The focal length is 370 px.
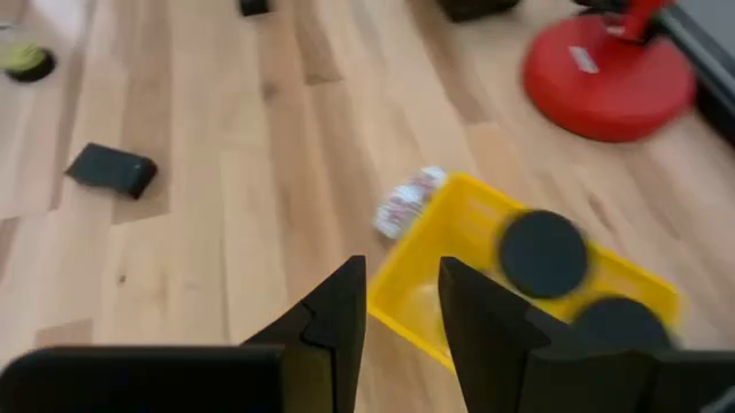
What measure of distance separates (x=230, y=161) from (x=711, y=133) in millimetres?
437

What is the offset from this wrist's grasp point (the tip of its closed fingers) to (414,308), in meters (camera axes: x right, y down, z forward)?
(0.021, 0.051, 0.157)

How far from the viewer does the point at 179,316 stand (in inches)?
10.47

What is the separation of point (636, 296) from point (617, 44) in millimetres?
259

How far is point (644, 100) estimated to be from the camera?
0.324 meters

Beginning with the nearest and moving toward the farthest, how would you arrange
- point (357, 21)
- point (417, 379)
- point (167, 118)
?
point (417, 379) → point (167, 118) → point (357, 21)

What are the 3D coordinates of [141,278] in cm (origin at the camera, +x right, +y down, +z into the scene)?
(-17.1, 5.1, 27.9)

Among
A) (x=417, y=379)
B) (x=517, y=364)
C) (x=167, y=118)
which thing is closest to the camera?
(x=517, y=364)

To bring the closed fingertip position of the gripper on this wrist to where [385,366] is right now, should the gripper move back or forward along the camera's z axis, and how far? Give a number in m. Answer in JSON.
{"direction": "forward", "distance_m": 0.141}

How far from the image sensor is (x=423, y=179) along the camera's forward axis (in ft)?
0.937

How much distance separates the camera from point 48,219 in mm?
302

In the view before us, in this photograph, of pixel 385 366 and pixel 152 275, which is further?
pixel 152 275

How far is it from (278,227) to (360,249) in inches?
2.68

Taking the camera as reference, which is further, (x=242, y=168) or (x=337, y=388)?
(x=242, y=168)

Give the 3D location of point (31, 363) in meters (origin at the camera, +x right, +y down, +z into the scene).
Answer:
(-0.032, 0.015, 0.036)

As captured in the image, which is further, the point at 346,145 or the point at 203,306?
the point at 346,145

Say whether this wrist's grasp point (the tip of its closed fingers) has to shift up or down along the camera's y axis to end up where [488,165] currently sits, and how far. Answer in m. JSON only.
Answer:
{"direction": "up", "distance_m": 0.058}

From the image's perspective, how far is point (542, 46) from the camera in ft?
1.181

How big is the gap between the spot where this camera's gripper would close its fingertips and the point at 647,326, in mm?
127

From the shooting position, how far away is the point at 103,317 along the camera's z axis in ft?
0.871

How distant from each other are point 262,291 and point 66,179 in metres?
0.209

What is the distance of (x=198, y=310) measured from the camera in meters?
0.268

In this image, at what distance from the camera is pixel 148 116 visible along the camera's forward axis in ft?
1.159

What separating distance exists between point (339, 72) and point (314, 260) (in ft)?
0.665

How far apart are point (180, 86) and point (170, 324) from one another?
9.32 inches

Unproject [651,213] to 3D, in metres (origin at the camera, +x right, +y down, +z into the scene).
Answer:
(0.230, 0.002, 0.301)

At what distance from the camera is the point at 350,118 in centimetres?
35.1
